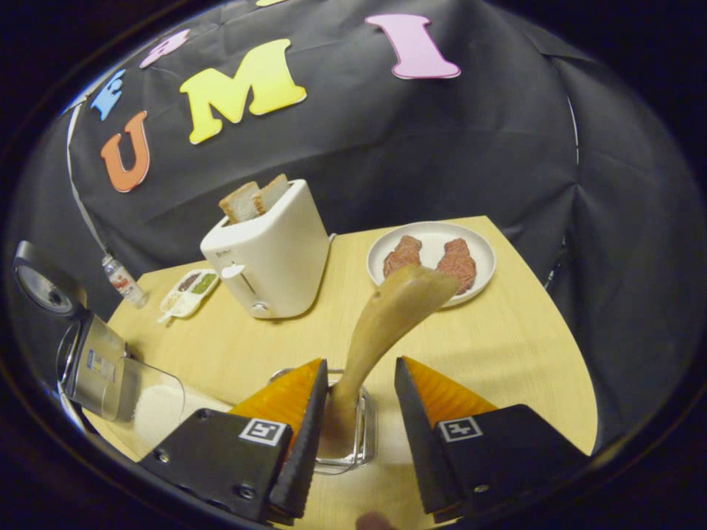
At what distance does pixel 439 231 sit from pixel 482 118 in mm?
389

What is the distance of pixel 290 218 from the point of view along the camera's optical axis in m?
0.314

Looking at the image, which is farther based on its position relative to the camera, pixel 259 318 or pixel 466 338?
pixel 259 318

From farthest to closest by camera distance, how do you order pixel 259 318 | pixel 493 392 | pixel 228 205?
1. pixel 259 318
2. pixel 228 205
3. pixel 493 392

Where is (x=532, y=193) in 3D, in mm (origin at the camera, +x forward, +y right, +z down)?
(516, 520, -240)

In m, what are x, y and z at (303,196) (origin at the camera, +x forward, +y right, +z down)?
(0.371, -0.082, -0.128)

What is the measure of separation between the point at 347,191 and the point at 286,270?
361 mm

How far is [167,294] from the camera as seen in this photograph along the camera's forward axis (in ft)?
1.663

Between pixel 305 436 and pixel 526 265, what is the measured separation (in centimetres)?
39.0

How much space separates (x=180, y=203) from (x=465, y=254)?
2.571 ft

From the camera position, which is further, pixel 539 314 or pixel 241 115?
pixel 241 115

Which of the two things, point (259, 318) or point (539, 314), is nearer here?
point (539, 314)

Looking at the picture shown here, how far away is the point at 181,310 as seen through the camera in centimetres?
41.4

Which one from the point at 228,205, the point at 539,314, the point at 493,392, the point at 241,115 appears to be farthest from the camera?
the point at 241,115

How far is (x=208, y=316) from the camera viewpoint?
39.8 centimetres

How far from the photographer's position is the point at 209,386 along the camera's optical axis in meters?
0.261

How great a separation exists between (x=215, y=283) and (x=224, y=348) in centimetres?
21.3

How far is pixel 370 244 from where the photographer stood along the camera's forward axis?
0.465 meters

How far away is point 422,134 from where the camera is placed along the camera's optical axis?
18.70 inches

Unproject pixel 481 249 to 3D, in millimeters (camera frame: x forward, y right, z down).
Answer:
(344, 205, -30)

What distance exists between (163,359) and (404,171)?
0.723 m

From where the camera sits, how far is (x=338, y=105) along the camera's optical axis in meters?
0.442

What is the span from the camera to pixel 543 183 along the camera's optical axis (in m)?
0.486
